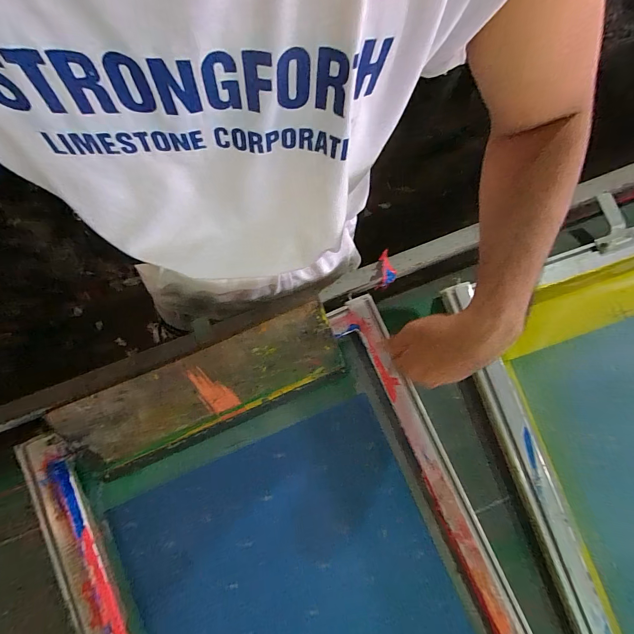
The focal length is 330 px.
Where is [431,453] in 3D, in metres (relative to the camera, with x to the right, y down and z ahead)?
(0.161, 0.191, 0.460)

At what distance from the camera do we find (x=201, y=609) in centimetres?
44.6

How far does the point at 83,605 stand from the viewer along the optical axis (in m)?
0.41

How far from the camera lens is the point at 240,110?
21.8 centimetres

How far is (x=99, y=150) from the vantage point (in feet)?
0.76

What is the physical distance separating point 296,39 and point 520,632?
66.9 cm

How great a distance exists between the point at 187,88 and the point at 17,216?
1387mm

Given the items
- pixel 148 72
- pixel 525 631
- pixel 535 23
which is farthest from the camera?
pixel 525 631

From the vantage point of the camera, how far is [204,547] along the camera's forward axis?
1.513ft

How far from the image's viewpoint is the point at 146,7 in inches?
6.17

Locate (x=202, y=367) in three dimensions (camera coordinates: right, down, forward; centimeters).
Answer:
(-15.1, 6.7, 43.4)

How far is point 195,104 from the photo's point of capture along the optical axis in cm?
20.9

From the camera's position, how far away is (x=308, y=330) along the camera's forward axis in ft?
1.49

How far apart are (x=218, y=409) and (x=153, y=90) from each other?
37.2 centimetres

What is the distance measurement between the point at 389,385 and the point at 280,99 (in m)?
0.38

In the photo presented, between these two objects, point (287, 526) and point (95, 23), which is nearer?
point (95, 23)

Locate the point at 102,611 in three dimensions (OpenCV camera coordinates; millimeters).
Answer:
(-273, 375, 419)

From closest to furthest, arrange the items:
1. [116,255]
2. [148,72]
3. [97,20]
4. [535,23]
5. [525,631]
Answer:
[97,20] → [148,72] → [535,23] → [525,631] → [116,255]

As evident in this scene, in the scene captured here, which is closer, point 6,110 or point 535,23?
point 6,110

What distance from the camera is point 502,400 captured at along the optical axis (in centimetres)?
47.1

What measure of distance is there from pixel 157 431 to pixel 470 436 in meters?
0.45

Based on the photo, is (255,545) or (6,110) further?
(255,545)

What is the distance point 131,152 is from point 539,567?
67.1cm
